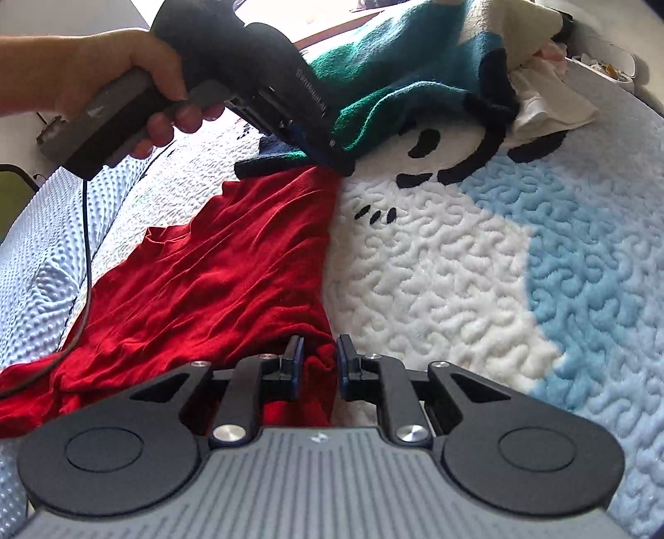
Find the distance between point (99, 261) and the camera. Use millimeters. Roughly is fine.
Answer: 519 millimeters
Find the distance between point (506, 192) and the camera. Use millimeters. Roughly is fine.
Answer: 182 millimeters
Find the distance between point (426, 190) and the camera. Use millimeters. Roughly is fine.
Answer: 218 millimeters
